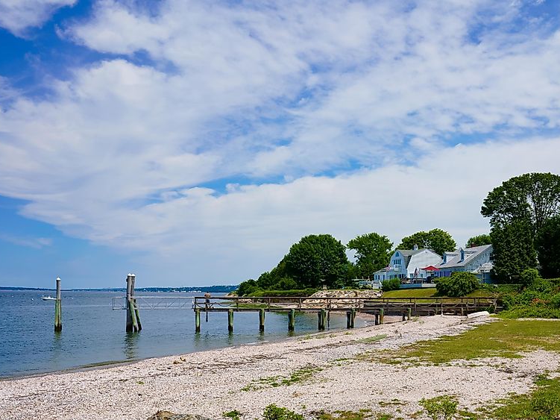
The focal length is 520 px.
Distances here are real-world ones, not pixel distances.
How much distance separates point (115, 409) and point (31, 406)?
292 centimetres

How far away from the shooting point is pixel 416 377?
15.2m

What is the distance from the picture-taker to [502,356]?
1858 cm

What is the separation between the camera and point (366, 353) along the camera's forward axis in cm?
2138

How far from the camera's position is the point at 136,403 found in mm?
13879

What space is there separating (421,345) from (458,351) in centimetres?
289

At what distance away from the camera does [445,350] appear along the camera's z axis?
2087 centimetres

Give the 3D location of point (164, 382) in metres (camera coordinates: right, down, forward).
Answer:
(-3.76, 5.60, 16.80)

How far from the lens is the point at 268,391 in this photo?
1429 centimetres

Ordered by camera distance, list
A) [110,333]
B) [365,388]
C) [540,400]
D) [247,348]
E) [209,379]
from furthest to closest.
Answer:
[110,333]
[247,348]
[209,379]
[365,388]
[540,400]

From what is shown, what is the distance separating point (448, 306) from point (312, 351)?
85.3 feet

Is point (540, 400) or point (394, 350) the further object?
point (394, 350)

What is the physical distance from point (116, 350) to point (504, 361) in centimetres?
2359

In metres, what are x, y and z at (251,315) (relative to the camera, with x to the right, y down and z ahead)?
(-4.27, 15.80, 77.86)

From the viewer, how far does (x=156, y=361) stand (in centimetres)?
2293

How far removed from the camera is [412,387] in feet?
45.5

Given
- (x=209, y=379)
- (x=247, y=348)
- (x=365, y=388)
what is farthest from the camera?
(x=247, y=348)

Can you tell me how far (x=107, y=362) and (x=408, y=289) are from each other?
2340 inches

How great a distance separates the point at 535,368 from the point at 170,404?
10808mm

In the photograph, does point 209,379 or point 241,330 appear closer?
point 209,379

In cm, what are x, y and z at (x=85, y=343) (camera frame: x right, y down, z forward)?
(-1381, 947, 3652)

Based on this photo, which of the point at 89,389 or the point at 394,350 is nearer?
the point at 89,389

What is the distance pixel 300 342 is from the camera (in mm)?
28077
